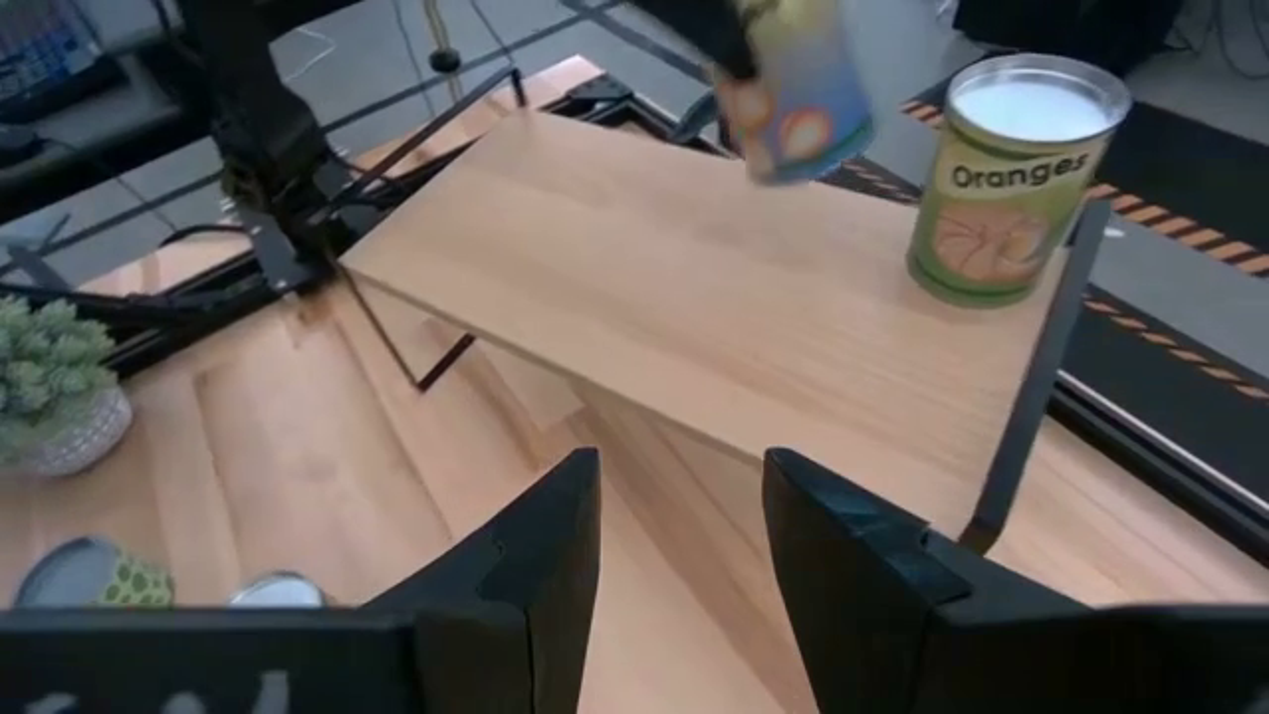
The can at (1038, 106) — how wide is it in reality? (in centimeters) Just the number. 6.8
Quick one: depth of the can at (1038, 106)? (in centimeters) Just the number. 27.0
